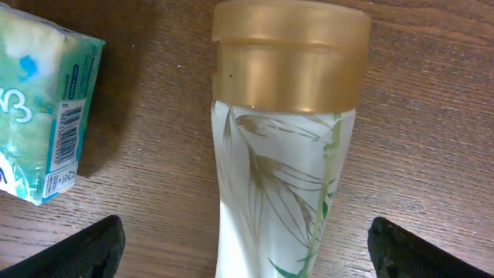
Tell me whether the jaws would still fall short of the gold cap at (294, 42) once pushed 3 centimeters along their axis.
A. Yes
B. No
B
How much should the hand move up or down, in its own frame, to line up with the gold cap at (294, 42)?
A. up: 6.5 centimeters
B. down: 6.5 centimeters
A
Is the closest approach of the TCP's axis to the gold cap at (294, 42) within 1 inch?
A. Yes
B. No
B
